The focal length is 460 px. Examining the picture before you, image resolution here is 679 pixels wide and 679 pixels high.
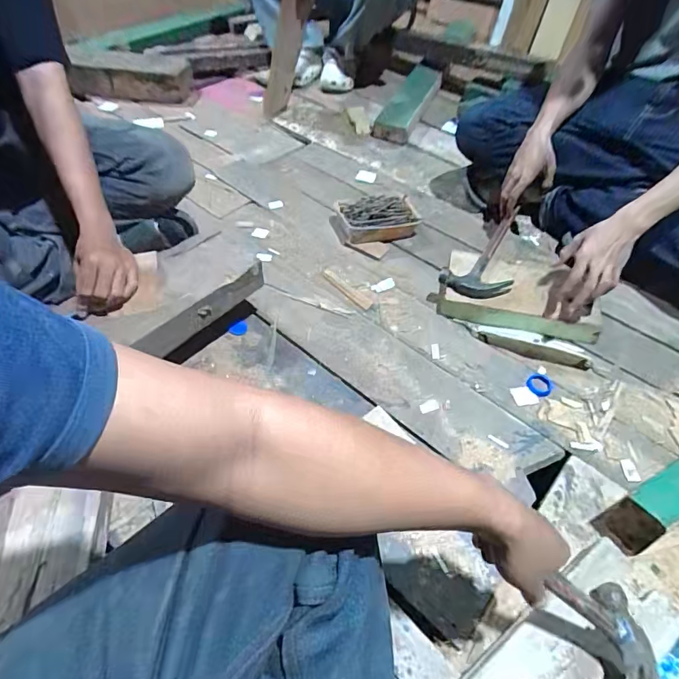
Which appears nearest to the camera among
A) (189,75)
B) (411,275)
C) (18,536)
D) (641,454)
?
(18,536)

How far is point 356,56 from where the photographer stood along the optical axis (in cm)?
146.5

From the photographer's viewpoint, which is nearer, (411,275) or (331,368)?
(331,368)

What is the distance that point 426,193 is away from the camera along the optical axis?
1.124m

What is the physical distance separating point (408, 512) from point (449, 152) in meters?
1.101

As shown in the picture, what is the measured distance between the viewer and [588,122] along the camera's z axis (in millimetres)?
908

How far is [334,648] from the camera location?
35.3cm

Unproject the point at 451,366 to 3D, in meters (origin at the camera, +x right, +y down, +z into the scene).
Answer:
(0.197, 0.046, 0.798)

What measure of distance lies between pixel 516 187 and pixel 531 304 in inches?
9.71

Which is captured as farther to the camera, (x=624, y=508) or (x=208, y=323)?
(x=208, y=323)

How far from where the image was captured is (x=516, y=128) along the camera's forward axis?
93.9 cm

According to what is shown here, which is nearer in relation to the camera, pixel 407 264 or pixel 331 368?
pixel 331 368

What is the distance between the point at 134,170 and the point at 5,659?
0.717m

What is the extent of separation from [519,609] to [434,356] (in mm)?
396

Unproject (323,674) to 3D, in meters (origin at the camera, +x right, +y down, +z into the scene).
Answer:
(-0.012, 0.254, 0.347)

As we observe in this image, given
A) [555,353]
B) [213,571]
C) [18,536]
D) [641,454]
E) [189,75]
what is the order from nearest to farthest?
[213,571] → [18,536] → [641,454] → [555,353] → [189,75]

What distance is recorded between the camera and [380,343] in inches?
32.77

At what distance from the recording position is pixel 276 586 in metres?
0.344

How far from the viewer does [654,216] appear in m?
0.724

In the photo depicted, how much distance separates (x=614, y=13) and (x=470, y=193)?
41.4cm

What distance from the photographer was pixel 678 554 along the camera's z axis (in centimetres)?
61.6

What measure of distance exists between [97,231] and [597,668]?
2.831ft

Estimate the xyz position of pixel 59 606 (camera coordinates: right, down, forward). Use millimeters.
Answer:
(-229, 218, 373)
